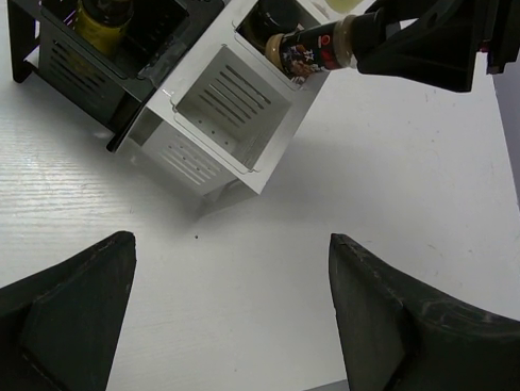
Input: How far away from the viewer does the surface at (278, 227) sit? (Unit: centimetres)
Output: 47.7 cm.
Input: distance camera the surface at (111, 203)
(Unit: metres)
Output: 0.392 m.
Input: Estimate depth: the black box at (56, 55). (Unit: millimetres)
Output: 314 mm.
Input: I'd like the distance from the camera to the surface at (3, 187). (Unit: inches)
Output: 13.8 in.
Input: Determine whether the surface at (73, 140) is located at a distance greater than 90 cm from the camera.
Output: No.
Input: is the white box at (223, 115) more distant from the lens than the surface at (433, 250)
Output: No.
